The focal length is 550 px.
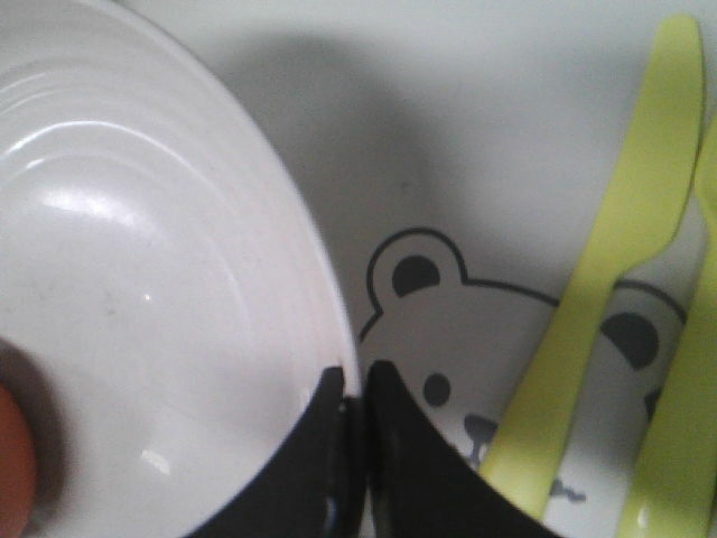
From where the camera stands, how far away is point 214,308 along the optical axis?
0.151 metres

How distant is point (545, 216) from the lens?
7.30 inches

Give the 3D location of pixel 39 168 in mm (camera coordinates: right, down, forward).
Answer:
(-92, -25, 162)

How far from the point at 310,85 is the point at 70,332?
0.412 ft

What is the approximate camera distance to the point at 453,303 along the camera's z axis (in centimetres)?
19.2

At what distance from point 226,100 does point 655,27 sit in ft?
0.466

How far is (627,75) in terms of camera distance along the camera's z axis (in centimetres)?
18.2

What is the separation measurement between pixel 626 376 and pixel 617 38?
11.0 cm

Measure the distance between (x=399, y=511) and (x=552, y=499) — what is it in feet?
0.425

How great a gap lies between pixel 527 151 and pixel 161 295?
0.127 meters

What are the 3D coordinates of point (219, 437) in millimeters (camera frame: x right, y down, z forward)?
(-37, 50, 152)

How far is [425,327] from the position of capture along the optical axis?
19.4cm

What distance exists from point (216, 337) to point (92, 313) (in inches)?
1.54

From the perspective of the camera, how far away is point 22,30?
0.145m

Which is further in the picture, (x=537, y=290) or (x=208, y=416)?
(x=537, y=290)

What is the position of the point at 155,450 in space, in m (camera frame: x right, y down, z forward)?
(-0.057, 0.055, 0.157)

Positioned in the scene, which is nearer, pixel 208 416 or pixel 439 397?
pixel 208 416

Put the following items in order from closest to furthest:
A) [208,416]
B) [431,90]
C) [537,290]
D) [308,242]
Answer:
1. [308,242]
2. [208,416]
3. [537,290]
4. [431,90]

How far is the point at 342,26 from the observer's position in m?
0.219

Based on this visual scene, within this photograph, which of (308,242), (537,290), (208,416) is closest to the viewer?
(308,242)

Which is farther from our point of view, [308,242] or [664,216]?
[664,216]

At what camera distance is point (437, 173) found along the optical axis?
199mm

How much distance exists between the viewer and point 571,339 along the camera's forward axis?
175mm
